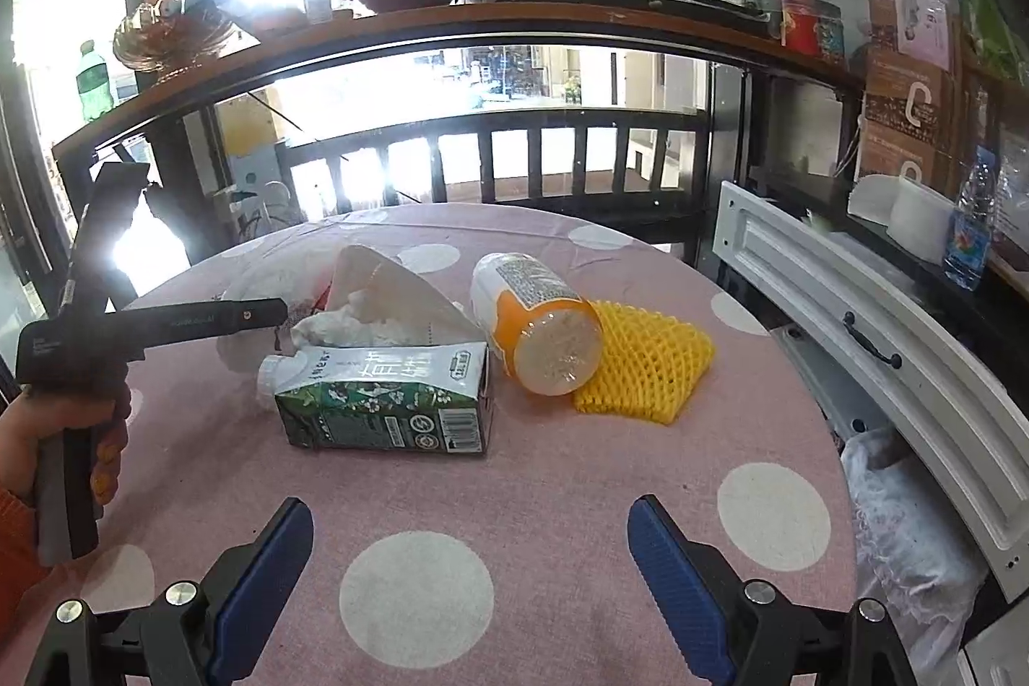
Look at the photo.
Input: Suppose someone mistakenly exchanged the positions of the bottle at (544, 333) and the black handle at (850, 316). Would the black handle end up on the right or left of the bottle at (544, 333) from this camera's view?
Output: left
Input: Would `dist(the black handle) > dist(the bottle at (544, 333))` evaluate to true, with dist measured from the camera?
Output: yes
Input: Is it false that the black handle sits left of the photo's centre?
Output: yes
Input: Of the statements the bottle at (544, 333) is nearer or the black handle is nearer, regarding closeness to the lens, which one is an error?
Output: the black handle is nearer
